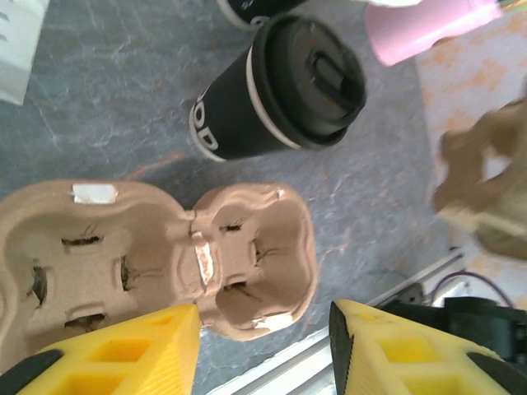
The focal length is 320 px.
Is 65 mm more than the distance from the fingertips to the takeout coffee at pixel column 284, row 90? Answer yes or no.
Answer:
No.
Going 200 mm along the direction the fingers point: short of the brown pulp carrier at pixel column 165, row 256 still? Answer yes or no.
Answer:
No.
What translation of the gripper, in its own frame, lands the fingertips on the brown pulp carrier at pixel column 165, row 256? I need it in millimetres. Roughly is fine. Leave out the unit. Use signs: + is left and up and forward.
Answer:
58, -42, 88
